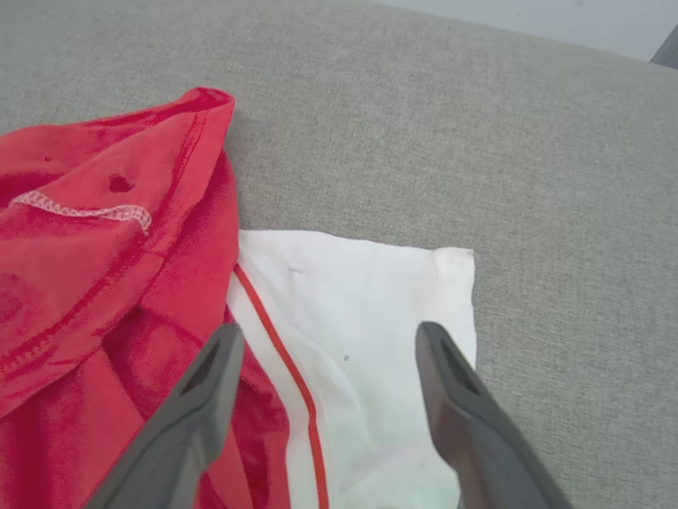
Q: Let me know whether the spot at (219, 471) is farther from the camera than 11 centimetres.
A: Yes
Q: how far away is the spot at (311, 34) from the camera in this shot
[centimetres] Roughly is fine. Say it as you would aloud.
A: Thirty-one centimetres
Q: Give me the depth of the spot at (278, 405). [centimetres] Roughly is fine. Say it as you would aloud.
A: Seventeen centimetres
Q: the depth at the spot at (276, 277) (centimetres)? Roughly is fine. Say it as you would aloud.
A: Twenty-one centimetres
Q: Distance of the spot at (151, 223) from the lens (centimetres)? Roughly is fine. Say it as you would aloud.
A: Seventeen centimetres
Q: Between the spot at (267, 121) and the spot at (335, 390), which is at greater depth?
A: The spot at (267, 121)
